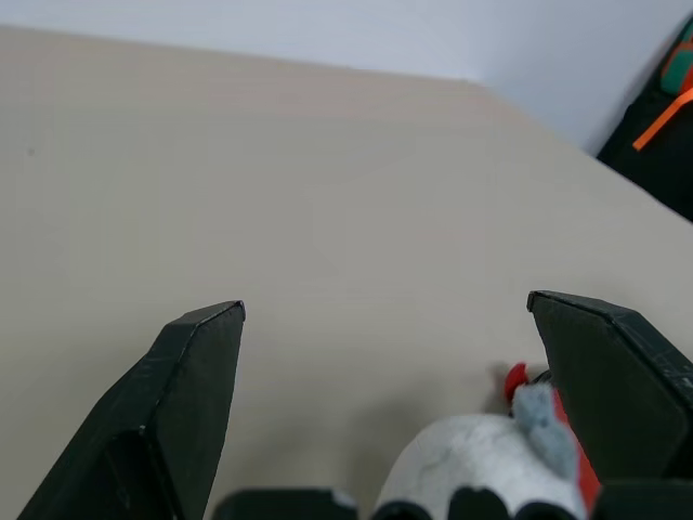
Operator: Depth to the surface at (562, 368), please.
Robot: 91 millimeters.
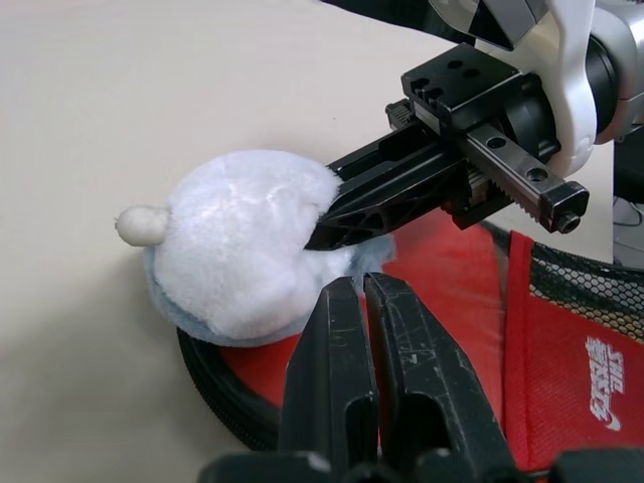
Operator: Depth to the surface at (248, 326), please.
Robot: 126 millimeters.
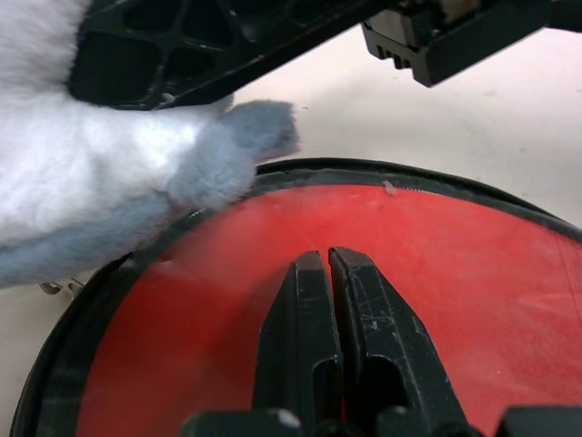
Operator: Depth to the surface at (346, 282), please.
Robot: 77 millimeters.
